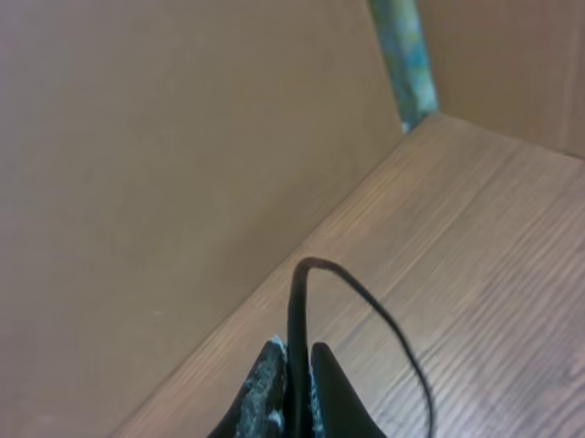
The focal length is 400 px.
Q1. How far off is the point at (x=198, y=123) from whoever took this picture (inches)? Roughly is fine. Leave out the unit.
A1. 18

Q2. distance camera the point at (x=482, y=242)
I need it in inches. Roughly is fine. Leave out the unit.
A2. 20

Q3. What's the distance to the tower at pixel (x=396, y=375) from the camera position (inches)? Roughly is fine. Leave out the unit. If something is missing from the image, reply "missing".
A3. missing

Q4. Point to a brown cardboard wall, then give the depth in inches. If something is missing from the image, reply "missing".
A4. (x=104, y=159), 16 inches

